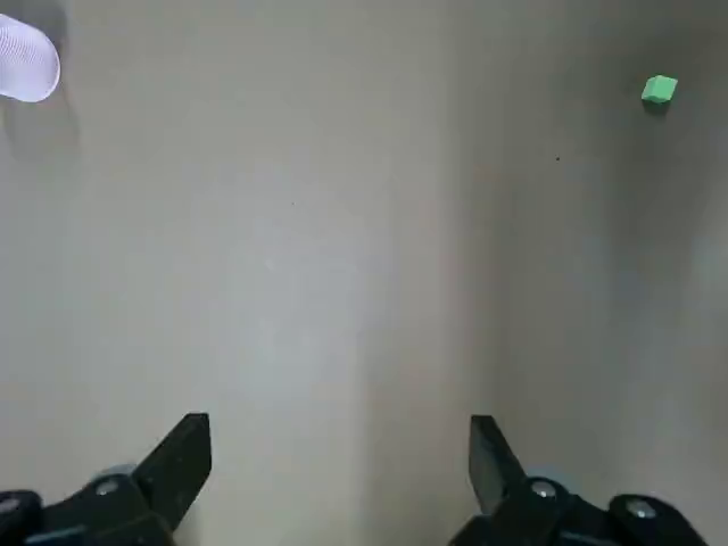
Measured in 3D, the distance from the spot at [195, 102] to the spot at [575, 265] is 0.475 meters.
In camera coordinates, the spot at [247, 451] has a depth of 0.595 meters.
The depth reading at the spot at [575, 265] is 0.508 meters.
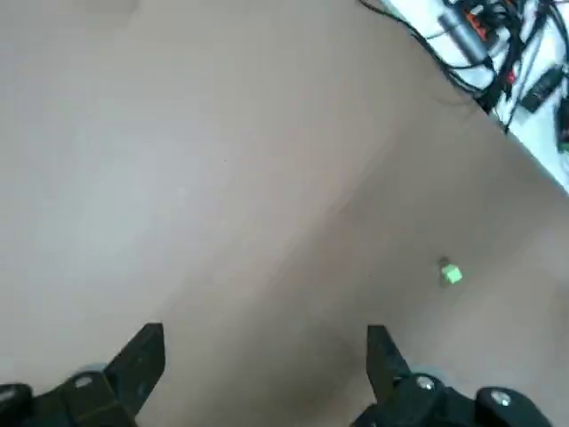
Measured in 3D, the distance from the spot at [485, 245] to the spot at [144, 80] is 0.612 meters.
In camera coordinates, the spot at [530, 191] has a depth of 0.573 meters.
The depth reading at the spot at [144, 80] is 0.522 meters.
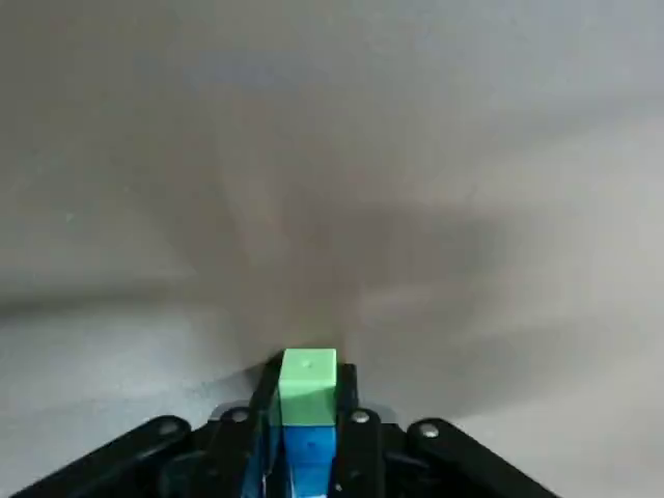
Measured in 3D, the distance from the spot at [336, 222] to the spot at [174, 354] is 0.075 meters.
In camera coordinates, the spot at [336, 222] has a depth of 0.134 meters.
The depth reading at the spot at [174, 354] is 0.144 meters.
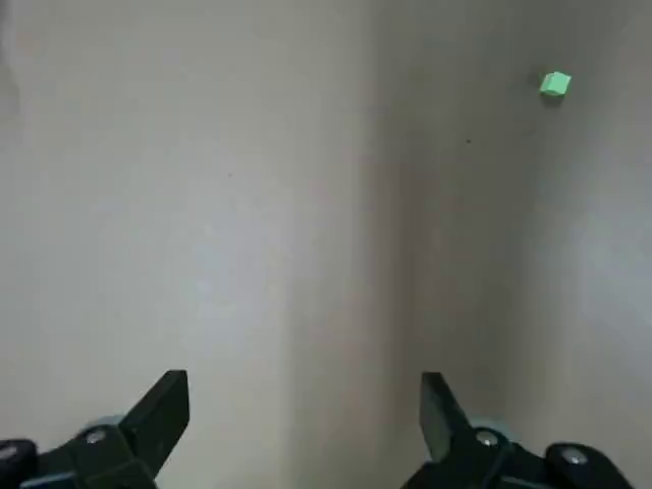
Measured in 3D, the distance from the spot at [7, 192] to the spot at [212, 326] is 0.314 meters.
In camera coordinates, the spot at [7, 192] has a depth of 0.505 meters.
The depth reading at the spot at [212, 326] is 0.549 meters.
